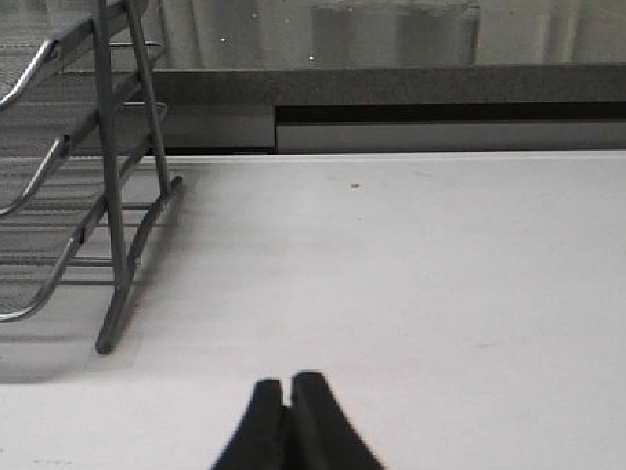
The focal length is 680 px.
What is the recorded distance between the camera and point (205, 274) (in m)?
0.52

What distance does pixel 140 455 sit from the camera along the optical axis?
1.164 ft

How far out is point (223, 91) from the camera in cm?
72.0

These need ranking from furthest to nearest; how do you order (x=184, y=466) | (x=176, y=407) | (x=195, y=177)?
(x=195, y=177) → (x=176, y=407) → (x=184, y=466)

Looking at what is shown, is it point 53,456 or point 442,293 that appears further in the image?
point 442,293

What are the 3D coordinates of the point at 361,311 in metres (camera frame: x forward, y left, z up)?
(0.476, -0.034, -0.054)

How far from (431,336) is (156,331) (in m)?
0.18

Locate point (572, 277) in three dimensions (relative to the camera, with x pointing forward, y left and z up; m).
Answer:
(0.518, -0.193, -0.031)

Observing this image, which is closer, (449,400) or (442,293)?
(449,400)

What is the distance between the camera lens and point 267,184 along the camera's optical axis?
67.4cm

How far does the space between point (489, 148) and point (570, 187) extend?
0.370ft

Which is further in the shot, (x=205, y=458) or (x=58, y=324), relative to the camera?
(x=58, y=324)

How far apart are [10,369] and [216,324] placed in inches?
5.19

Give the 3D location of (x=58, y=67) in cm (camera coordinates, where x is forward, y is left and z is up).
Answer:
(38.5, 14.5, 9.6)

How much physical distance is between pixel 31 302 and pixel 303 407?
1.104 ft

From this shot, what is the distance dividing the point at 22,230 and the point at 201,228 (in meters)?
0.15

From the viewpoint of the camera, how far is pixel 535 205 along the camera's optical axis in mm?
631

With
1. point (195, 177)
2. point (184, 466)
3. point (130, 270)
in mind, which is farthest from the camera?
point (195, 177)

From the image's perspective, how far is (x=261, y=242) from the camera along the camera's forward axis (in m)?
0.57

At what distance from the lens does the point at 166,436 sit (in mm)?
367

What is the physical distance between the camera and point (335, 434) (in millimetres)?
90

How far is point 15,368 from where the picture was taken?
417mm

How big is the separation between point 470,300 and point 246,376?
0.572 ft
